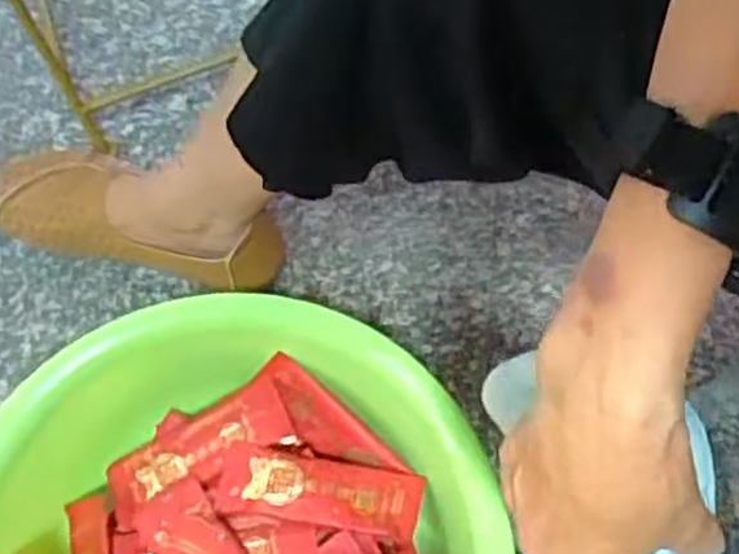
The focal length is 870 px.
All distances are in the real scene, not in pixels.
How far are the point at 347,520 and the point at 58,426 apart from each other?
0.643 feet

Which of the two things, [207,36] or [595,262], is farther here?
[207,36]

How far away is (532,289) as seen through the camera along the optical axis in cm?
65.8

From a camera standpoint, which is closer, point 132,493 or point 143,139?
point 132,493

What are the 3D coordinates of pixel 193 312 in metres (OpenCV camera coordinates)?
(-0.113, 0.023, 0.558)

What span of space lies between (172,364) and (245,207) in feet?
0.381

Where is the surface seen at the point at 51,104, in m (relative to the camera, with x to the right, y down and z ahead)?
(-0.259, -0.140, 0.712)

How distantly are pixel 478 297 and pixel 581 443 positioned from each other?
379 mm

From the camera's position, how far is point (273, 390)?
59.1 centimetres

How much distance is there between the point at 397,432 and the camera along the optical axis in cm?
57.6

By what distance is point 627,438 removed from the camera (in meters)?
0.274

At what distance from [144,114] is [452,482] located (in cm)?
38.5

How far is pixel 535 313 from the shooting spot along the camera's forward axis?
2.141ft

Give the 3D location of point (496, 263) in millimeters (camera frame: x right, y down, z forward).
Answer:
(98, -10, 665)

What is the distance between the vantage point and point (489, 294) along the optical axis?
65.9cm

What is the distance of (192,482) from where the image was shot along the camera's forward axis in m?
0.576

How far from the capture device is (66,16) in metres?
0.731

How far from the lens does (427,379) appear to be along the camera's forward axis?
1.779 ft

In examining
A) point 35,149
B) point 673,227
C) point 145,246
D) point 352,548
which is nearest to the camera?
point 673,227

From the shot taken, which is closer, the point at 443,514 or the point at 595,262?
the point at 595,262

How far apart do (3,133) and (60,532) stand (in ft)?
1.058

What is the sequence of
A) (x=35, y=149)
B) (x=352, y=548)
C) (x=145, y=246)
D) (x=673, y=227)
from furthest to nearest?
(x=35, y=149)
(x=145, y=246)
(x=352, y=548)
(x=673, y=227)

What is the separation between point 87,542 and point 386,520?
19.4cm
